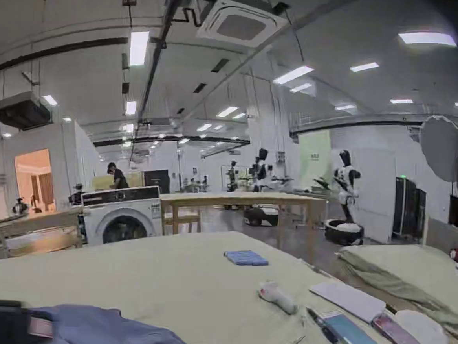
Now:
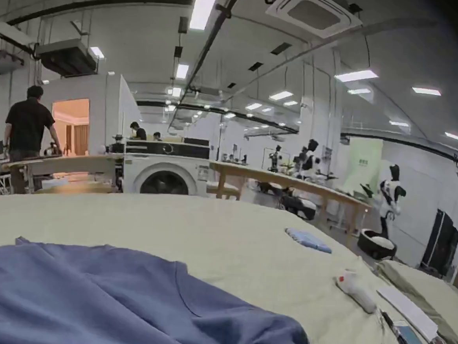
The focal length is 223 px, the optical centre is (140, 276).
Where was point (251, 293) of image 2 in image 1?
[172, 321]
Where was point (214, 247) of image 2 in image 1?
[151, 288]
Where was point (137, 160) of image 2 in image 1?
[95, 211]
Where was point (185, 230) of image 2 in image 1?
[130, 276]
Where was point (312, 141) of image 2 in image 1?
[262, 150]
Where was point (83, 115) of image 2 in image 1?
[45, 165]
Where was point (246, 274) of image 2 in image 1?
[172, 307]
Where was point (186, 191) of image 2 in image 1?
[144, 231]
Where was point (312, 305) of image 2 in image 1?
[227, 321]
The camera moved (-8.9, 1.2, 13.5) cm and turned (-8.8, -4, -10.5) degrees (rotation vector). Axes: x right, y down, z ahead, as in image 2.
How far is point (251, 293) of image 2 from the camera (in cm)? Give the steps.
Match in image 1: (172, 321)
Lens distortion: too large to triangulate
Depth by eye: about 32.6 cm
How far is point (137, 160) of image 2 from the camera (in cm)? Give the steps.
Match in image 1: (95, 211)
Lens distortion: too large to triangulate
Depth by eye: about 135.9 cm
